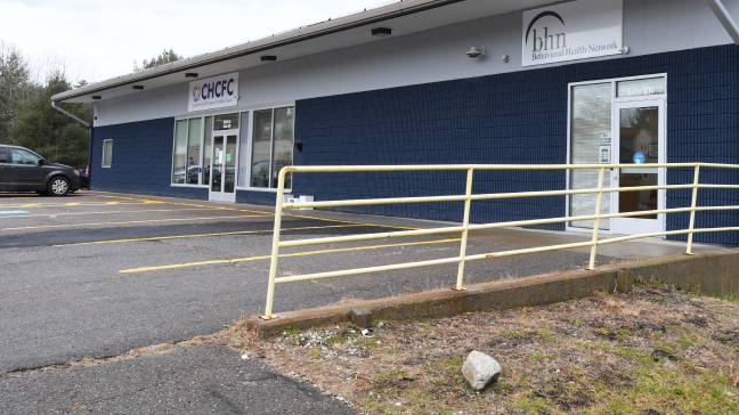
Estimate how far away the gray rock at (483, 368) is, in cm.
406.2
